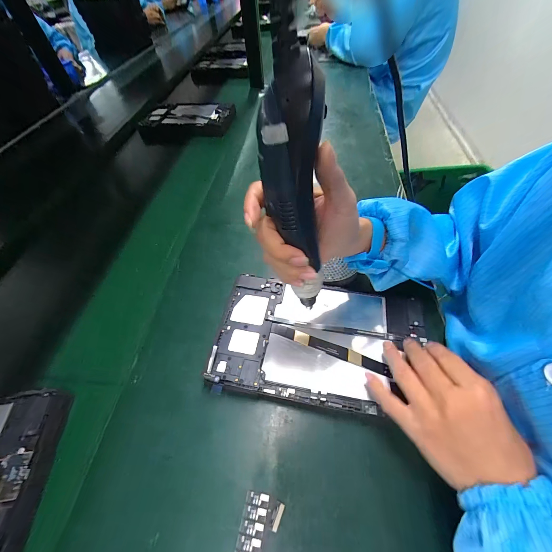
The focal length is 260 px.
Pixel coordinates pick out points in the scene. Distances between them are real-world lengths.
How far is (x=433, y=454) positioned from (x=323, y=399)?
10.1cm

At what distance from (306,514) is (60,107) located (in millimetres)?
1227

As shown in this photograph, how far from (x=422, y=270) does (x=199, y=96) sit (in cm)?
99.0

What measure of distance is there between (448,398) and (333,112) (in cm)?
73.9

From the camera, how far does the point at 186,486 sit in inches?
10.08

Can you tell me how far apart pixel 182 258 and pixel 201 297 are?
0.09 meters

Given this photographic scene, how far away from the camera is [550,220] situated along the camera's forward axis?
228 mm

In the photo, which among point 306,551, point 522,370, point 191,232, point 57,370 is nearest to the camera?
point 522,370

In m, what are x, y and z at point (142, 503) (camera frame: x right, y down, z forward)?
(-0.126, 0.214, 0.248)

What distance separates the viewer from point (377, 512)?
232 millimetres

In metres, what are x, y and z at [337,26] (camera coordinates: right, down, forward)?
(0.201, -0.813, 0.860)

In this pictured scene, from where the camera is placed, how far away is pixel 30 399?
29.0 cm

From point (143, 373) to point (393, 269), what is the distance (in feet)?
1.06

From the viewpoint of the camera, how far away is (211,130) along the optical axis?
675mm

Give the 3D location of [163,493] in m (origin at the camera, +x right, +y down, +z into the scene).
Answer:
(-0.108, 0.209, 0.253)

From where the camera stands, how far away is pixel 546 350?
0.606 feet

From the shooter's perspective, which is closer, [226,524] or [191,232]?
[226,524]

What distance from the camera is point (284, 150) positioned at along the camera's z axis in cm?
16.8

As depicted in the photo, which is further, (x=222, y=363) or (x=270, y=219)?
(x=222, y=363)

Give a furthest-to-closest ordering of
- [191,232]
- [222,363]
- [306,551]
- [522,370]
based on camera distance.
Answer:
[191,232] > [222,363] > [306,551] > [522,370]

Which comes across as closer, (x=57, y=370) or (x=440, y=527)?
(x=440, y=527)

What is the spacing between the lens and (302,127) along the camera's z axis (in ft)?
0.53

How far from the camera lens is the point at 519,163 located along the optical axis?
10.73 inches
